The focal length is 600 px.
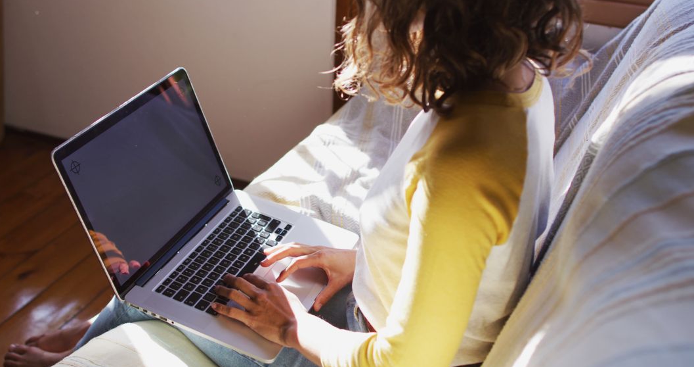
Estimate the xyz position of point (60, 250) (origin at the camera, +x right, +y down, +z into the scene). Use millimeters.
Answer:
(-893, 210, 1861)

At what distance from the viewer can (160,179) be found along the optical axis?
1062 millimetres

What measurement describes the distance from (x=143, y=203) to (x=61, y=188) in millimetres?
1268

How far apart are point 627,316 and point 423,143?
30 cm

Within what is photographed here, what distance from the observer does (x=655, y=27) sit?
1.09m

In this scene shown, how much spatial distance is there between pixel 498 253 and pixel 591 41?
118cm

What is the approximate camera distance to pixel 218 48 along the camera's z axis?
1962 mm

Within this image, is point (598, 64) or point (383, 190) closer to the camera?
point (383, 190)

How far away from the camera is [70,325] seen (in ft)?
5.33

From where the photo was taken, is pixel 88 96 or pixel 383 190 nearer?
pixel 383 190

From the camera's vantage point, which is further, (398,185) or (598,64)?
(598,64)

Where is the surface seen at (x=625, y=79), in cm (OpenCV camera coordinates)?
(47, -18, 101)

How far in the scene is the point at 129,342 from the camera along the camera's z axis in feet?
3.15

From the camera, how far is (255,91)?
2.00 meters

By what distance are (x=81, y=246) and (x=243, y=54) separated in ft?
2.62

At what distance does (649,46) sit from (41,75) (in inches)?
82.0

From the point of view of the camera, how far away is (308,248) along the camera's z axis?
1.06 m

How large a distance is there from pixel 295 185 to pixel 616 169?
942 mm

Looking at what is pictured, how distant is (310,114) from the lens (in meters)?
2.01

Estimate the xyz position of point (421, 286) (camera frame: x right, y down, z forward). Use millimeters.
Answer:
(78, 108, 625)

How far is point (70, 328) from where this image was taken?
1407mm

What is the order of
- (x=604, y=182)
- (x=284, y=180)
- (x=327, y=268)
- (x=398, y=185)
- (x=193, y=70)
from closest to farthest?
(x=604, y=182)
(x=398, y=185)
(x=327, y=268)
(x=284, y=180)
(x=193, y=70)

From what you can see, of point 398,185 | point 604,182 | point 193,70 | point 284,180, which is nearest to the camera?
point 604,182
